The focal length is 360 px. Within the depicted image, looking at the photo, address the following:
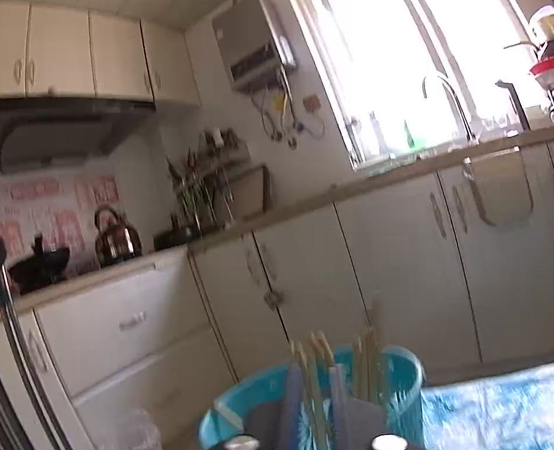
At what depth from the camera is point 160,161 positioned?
2.22m

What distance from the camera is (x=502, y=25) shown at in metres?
1.29

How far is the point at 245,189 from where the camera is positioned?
1967 millimetres

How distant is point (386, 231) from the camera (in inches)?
44.37

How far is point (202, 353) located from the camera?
1485 mm

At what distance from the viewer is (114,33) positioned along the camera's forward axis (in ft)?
5.66

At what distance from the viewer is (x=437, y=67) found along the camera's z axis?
151.2cm

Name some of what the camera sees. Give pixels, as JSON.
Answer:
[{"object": "basket", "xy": [316, 441]}]

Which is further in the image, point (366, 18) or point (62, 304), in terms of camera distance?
point (366, 18)

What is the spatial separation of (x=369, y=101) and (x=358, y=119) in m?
0.11

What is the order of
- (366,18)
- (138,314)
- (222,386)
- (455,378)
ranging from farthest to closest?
(366,18) > (222,386) > (138,314) > (455,378)

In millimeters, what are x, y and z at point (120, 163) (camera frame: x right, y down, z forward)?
(-973, -415, 2053)

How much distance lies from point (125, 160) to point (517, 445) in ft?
7.53

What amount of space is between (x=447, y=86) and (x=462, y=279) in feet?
3.06

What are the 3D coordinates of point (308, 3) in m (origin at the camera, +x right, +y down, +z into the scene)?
(0.145, -1.350, 1.841)

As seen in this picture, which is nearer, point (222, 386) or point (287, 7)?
point (222, 386)

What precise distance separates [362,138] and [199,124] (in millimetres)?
1027

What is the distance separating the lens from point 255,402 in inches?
8.94
